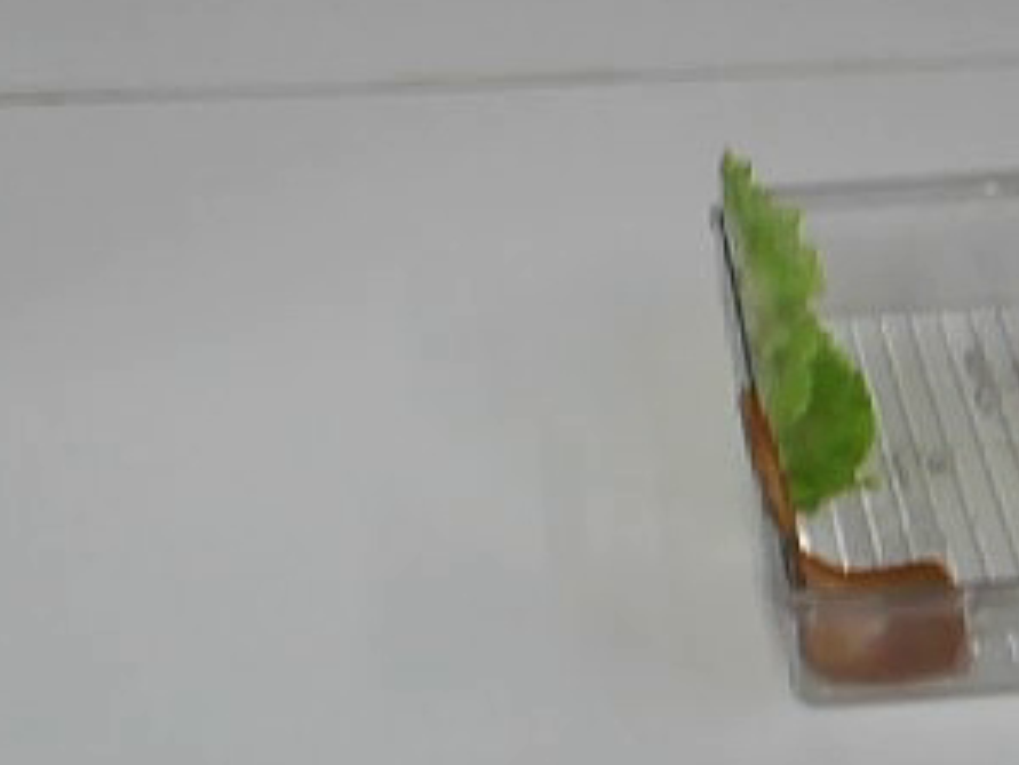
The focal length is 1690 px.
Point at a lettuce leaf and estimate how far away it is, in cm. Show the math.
Pixel: (818, 406)
Edge pixels: (740, 158), (843, 489)
Span in pixels = √((843 − 740)² + (489 − 158)²) = 347 px
Actual span ≈ 11.1 cm
Depth = focal length × actual span / span in pixels = 1690 × 11.1 / 347 = 54.1 cm
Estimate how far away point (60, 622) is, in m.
0.509
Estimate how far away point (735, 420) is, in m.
0.575
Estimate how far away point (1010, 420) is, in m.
0.576
